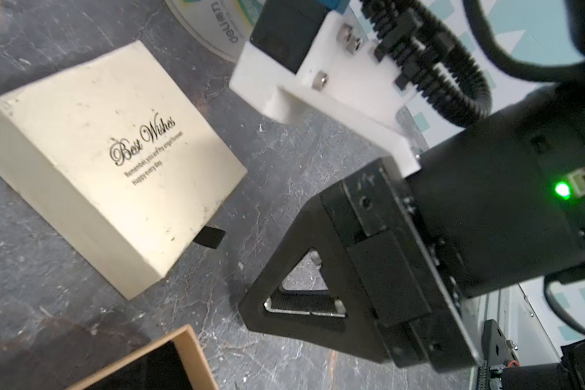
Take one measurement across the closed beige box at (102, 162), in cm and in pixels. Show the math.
Physical span: about 8.4 cm
Edge pixels: (46, 221), (177, 86)
Apparent span = sqrt((177 - 46)^2 + (221 - 86)^2) = 188 px
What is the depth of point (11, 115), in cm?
11.2
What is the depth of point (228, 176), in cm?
17.1
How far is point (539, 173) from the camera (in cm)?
10.3
